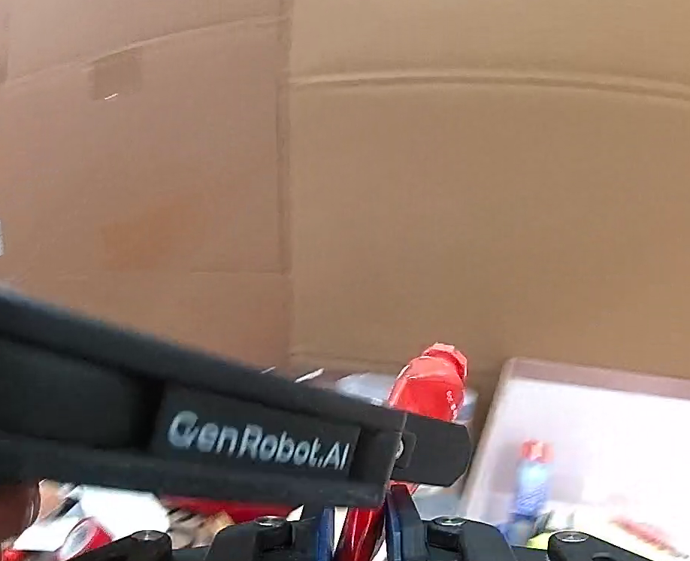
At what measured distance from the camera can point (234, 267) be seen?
1.567 feet

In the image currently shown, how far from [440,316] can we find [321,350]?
0.106 meters

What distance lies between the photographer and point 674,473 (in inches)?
14.35

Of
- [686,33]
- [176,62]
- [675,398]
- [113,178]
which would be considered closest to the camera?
[686,33]

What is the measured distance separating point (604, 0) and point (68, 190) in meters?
0.507

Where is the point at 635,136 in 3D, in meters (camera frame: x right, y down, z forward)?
(0.197, -0.105, 0.343)

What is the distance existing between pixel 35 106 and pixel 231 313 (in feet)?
1.046

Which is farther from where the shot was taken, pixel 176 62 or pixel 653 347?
pixel 176 62

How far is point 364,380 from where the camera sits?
368mm

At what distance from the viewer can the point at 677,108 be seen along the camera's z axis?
32.8 centimetres

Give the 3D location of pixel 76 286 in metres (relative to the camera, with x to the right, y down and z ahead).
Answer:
(-0.280, -0.001, 0.540)

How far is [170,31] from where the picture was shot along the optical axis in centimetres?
45.3

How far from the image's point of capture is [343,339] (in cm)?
45.3

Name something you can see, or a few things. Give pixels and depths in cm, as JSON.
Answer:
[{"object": "red cap", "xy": [534, 451], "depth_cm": 37.5}]

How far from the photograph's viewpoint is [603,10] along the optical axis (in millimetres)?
334

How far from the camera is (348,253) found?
43.8 cm
